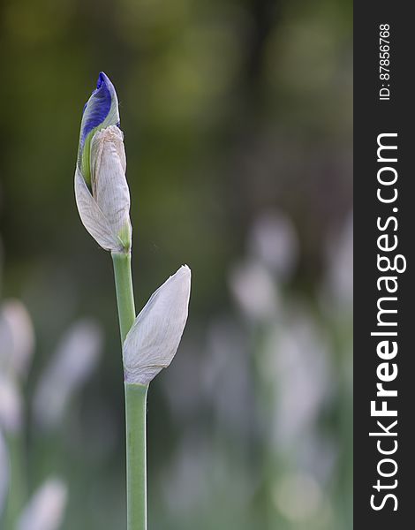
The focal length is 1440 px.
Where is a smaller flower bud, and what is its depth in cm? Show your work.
Pixel: (157, 329)
Edges: (132, 382), (187, 267)
Span in the image = sqrt((187 - 132)**2 + (382 - 267)**2) = 127 px
Real span ~ 4.8 cm
Depth = focal length * real span / span in the image = 1440 * 4.8 / 127 = 54.4 cm
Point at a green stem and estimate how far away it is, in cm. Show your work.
Pixel: (124, 291)
Edges: (121, 253), (123, 343)
Span in the image = sqrt((123 - 121)**2 + (343 - 253)**2) = 90 px
Real span ~ 3.3 cm
Depth = focal length * real span / span in the image = 1440 * 3.3 / 90 = 52.8 cm
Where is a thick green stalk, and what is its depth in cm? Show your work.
Pixel: (136, 455)
Edges: (134, 384), (136, 529)
Span in the image = sqrt((136 - 134)**2 + (529 - 384)**2) = 145 px
Real span ~ 5.3 cm
Depth = focal length * real span / span in the image = 1440 * 5.3 / 145 = 52.6 cm
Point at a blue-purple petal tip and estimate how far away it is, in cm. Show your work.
Pixel: (98, 105)
Edges: (80, 145), (109, 78)
Span in the image = sqrt((109 - 80)**2 + (145 - 78)**2) = 73 px
Real span ~ 2.7 cm
Depth = focal length * real span / span in the image = 1440 * 2.7 / 73 = 53.3 cm
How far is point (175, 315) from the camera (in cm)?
55.1
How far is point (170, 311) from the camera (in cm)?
55.0
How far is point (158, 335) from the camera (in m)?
0.541
